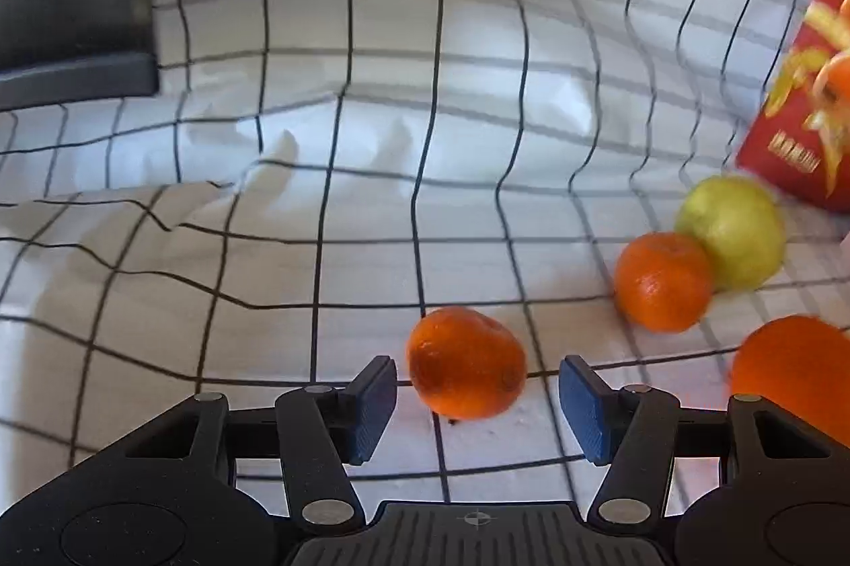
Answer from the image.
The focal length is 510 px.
depth at the green fruit located at (729,215): 23 centimeters
the mandarin located at (468,366) span across: 4 centimeters
real distance the green fruit located at (729,215) to the mandarin located at (468,366): 15 centimeters
